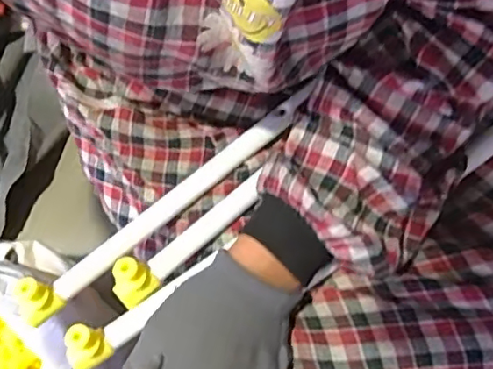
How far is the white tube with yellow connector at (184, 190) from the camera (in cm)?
40.1
